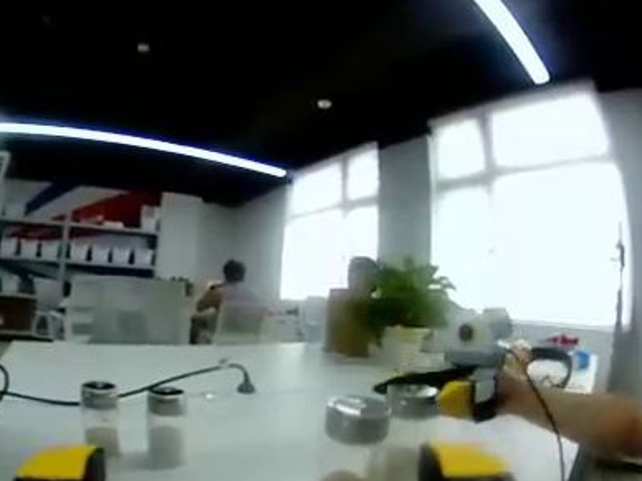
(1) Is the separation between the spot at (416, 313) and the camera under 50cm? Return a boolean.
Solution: false
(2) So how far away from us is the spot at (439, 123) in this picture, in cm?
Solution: 307.6cm
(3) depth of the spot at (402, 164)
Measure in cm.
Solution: 340.2cm
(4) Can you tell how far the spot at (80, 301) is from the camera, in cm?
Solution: 202.9cm
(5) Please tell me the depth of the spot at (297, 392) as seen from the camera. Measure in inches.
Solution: 27.3in
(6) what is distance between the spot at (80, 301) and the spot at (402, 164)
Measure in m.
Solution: 3.140m
